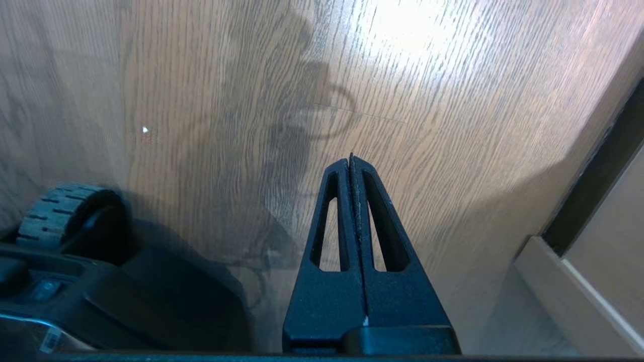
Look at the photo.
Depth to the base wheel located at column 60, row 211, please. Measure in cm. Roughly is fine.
39

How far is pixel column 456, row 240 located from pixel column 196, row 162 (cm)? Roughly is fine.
41

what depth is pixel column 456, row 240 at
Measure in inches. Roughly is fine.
19

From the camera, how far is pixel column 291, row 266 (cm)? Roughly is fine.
53

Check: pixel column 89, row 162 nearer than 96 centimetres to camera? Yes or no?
Yes.

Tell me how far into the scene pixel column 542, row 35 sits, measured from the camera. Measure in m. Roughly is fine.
0.37

